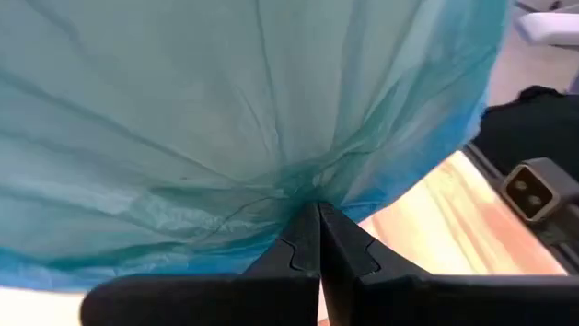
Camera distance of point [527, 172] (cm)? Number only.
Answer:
27.1
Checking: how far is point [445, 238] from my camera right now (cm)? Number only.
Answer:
28.5
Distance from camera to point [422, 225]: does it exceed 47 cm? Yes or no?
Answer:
No
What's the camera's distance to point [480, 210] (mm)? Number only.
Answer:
301
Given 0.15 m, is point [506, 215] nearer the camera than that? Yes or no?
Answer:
No
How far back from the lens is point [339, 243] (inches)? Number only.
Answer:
2.9
